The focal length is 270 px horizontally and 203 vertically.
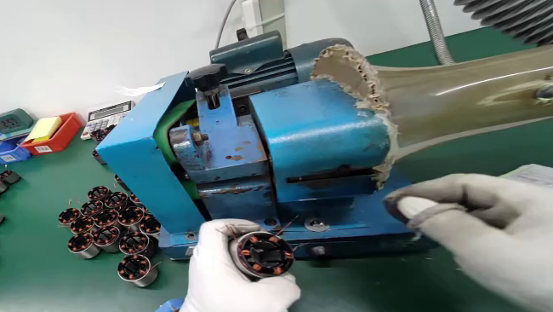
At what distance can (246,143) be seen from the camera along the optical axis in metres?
0.258

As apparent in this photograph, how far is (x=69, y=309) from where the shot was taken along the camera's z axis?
0.831 feet

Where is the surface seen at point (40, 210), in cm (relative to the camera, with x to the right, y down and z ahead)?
(-49.6, 15.2, 44.4)

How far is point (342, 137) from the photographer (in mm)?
235

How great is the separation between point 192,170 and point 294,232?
0.149 metres

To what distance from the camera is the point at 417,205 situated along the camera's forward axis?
23.3 cm

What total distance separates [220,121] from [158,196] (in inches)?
4.76

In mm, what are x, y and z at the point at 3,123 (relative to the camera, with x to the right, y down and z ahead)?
(-855, -177, 649)

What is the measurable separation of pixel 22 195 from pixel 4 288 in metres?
0.358

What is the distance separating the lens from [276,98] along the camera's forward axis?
1.001ft

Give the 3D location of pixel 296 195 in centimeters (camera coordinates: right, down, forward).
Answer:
(1.7, 4.6, 27.2)

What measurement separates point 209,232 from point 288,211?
0.138 meters

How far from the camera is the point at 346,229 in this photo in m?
0.320

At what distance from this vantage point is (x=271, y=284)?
7.61 inches

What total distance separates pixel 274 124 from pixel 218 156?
0.054 metres

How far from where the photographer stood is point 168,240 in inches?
11.61

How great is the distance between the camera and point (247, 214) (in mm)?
299
